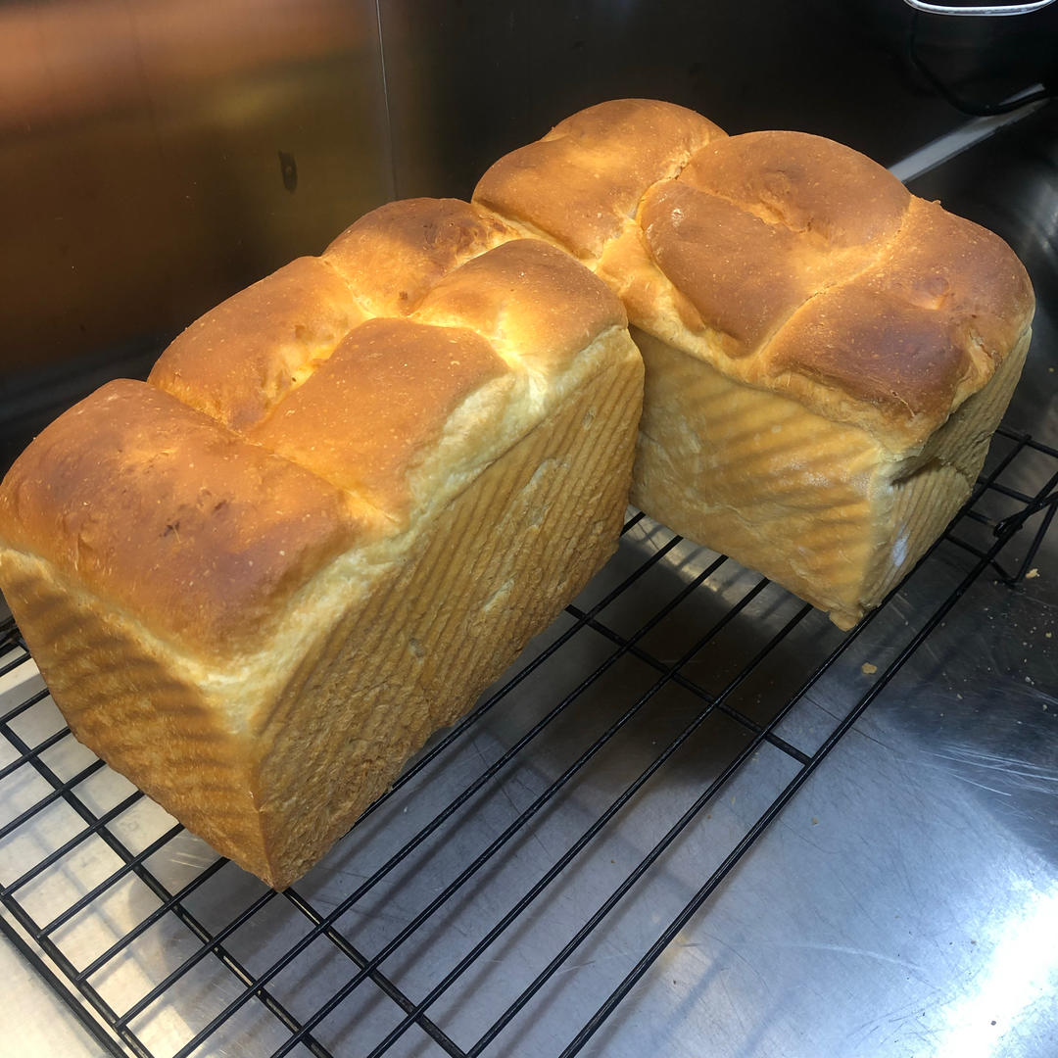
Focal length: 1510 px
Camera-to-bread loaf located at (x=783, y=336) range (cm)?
50.2
